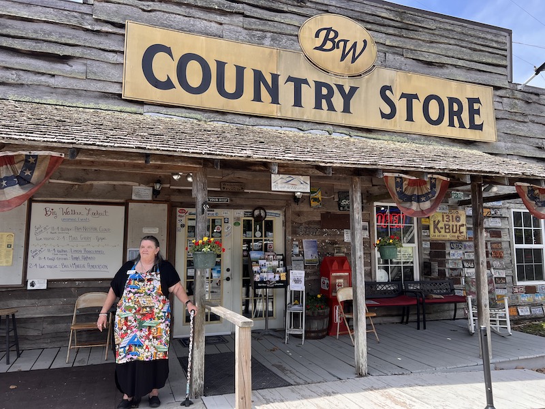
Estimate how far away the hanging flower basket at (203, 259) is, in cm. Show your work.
Opposite edges: (192, 257), (216, 257)
Actual span ~ 27.7 cm
Span in the image = 216 - 192 = 24 px
Focal length ~ 390 px
Distance from the camera = focal length * actual span / span in the image = 390 * 27.7 / 24 = 450.1 cm
